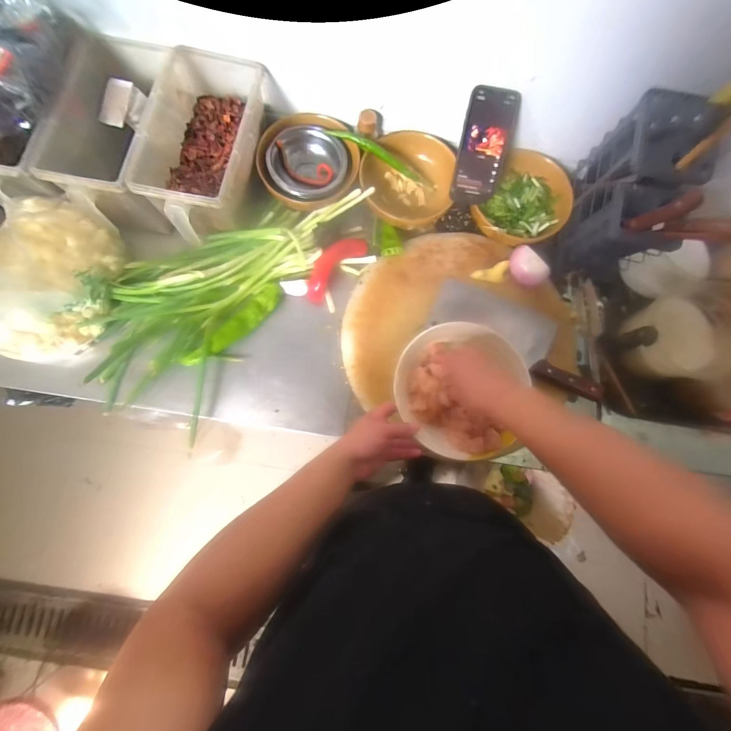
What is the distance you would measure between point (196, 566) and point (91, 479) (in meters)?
1.371

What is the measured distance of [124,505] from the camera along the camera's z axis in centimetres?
130.3

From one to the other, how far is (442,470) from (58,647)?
1534 millimetres

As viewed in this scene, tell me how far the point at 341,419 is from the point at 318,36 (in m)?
1.102

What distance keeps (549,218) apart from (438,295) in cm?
26.3

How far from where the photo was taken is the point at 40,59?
48.5cm

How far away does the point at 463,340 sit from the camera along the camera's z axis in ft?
1.748

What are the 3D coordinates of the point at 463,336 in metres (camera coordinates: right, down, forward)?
(0.161, -0.048, 0.533)

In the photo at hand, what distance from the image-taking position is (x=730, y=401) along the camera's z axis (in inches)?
22.09

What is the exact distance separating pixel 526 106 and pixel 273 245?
2.298ft

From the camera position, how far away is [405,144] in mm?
643

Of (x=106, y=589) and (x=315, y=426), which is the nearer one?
(x=315, y=426)

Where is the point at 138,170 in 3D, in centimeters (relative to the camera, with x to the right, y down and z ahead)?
(-36.3, -31.2, 52.2)

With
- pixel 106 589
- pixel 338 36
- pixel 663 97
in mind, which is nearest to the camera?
pixel 663 97

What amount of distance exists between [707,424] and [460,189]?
2.042 ft

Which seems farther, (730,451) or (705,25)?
(730,451)

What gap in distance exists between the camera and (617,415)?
616 millimetres

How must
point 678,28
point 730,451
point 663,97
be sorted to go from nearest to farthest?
point 663,97 < point 678,28 < point 730,451

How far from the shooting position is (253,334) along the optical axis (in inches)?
23.53

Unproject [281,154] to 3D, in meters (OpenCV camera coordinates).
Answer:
(-0.163, -0.410, 0.634)

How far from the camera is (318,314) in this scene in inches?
24.65

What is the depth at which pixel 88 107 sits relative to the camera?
0.585m

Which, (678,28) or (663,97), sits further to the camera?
(678,28)
